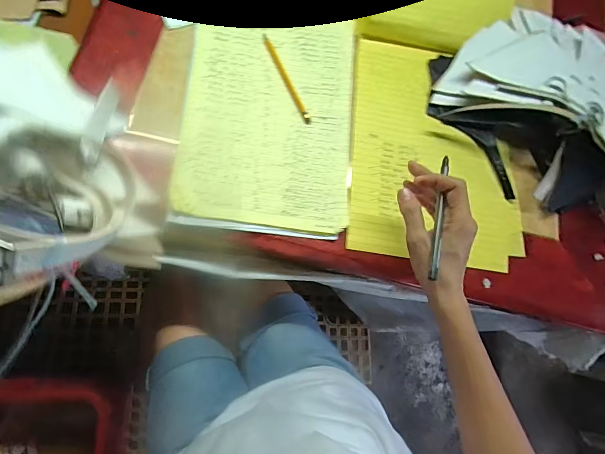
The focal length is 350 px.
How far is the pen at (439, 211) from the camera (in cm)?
35.4
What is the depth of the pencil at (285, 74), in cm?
48.7
